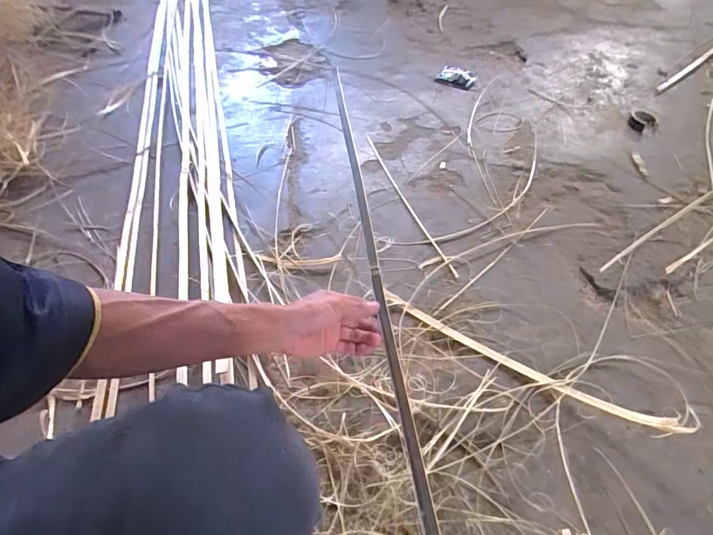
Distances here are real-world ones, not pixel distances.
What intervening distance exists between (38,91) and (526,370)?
120.1cm

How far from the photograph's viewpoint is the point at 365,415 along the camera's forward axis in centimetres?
62.4

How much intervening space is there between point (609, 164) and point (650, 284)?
315 mm

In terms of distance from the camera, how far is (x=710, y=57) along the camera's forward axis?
1.172m

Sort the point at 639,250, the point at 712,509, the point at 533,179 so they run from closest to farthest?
1. the point at 712,509
2. the point at 639,250
3. the point at 533,179

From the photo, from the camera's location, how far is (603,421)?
0.594m

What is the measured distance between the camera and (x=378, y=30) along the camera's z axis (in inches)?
54.30

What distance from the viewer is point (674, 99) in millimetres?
1084

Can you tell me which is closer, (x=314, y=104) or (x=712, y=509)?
(x=712, y=509)

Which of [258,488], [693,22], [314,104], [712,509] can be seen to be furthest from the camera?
[693,22]

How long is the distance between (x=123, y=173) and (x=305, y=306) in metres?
0.708

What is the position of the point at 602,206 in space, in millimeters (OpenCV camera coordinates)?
(480, -119, 857)

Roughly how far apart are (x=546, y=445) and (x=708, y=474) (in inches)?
7.96

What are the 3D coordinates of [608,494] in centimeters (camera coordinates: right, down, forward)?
(31.8, 28.5, 55.3)

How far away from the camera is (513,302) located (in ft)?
2.388

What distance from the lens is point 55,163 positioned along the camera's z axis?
3.277 feet

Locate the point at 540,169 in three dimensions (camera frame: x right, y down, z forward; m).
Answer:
(0.389, -0.206, 0.933)

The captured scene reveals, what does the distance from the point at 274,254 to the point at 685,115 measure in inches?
39.73

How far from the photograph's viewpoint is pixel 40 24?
3.732 feet

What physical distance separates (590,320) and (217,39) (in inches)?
48.43

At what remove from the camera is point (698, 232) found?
2.625ft

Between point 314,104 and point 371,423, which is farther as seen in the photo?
point 314,104

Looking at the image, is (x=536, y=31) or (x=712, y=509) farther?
(x=536, y=31)
